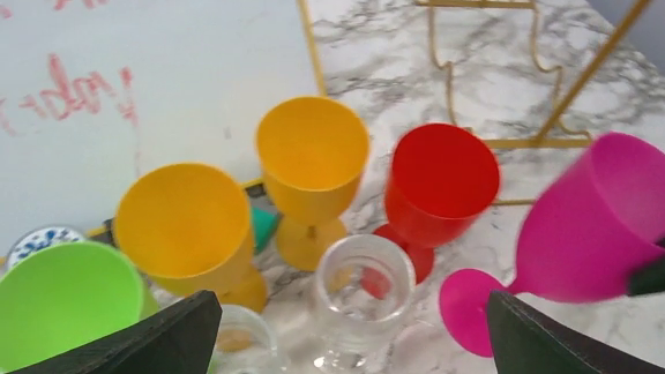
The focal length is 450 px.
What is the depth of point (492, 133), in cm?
57.0
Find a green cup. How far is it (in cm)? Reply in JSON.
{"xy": [58, 301], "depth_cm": 29.3}
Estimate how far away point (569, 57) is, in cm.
65.3
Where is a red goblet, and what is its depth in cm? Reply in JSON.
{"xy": [441, 180], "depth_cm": 38.8}
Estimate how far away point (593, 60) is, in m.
0.41
